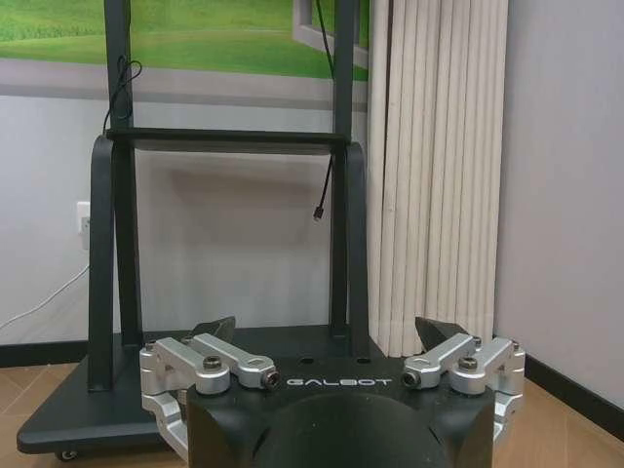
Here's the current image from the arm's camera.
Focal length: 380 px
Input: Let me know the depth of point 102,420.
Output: 25.3 inches
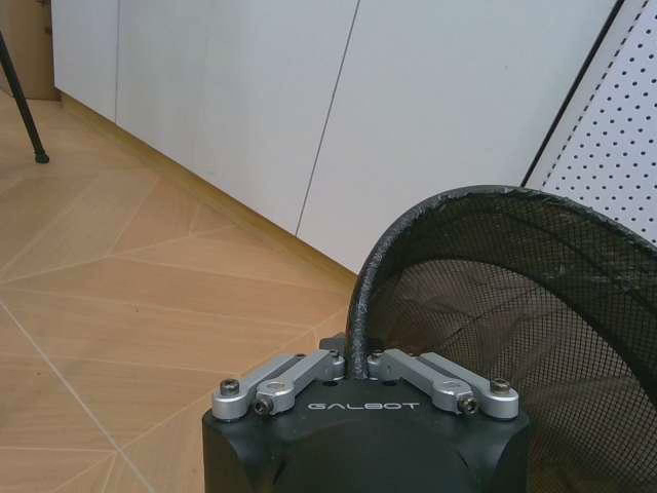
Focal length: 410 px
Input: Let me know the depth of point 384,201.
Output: 31.7 inches
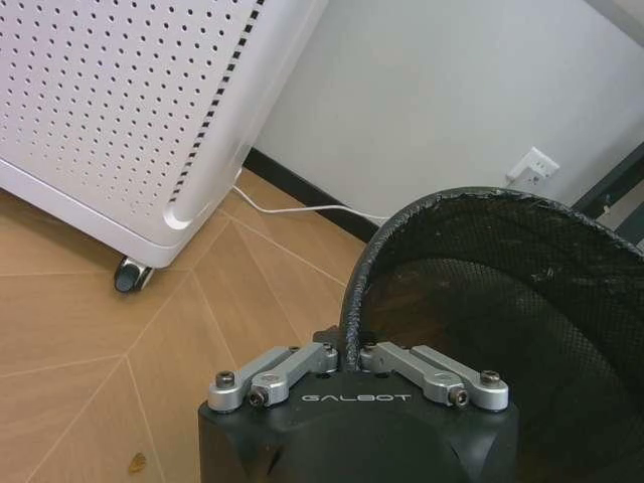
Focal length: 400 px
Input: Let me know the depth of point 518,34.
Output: 31.7 inches
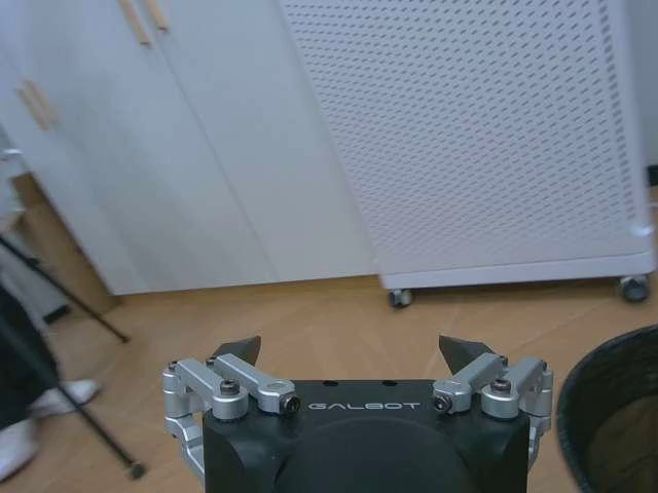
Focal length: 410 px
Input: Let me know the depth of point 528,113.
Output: 27.0 inches
